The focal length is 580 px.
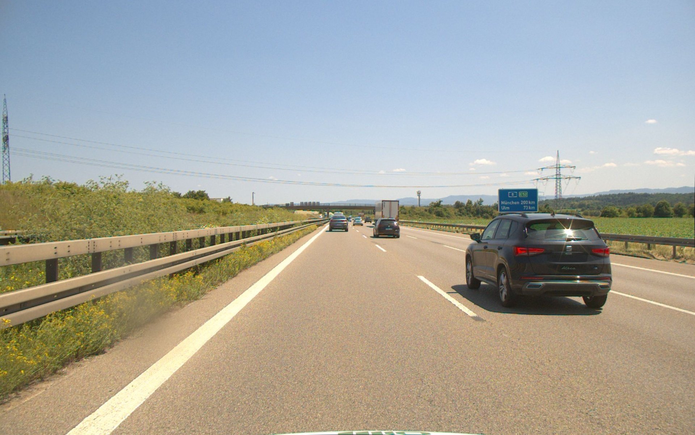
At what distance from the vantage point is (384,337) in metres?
7.44

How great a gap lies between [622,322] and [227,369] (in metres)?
6.04

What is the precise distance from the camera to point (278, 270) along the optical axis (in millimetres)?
16172

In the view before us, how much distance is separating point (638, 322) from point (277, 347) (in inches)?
213

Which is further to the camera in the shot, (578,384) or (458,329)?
(458,329)

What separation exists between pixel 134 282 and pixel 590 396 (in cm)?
646

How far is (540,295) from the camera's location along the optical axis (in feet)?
27.8

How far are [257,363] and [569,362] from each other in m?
3.29

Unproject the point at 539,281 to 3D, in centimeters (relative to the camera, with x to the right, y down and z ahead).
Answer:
(274, 95, 857)

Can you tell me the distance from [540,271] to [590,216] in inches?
41.8

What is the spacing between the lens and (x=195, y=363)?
236 inches

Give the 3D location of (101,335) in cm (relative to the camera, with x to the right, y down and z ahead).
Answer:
(-273, 125, 632)

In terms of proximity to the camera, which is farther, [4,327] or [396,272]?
[396,272]

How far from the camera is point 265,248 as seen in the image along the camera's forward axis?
2022cm

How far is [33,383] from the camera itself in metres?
5.20

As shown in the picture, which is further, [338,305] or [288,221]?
[288,221]

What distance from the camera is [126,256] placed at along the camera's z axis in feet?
32.1

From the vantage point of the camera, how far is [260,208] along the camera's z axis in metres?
35.6

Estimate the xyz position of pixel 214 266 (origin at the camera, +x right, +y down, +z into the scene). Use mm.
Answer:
(-3475, 1251, 14657)

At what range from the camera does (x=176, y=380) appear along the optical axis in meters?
5.38

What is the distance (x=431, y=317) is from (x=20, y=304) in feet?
18.3

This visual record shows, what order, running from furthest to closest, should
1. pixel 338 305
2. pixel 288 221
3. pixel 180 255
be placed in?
1. pixel 288 221
2. pixel 180 255
3. pixel 338 305

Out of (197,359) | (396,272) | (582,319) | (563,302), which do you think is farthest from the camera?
(396,272)
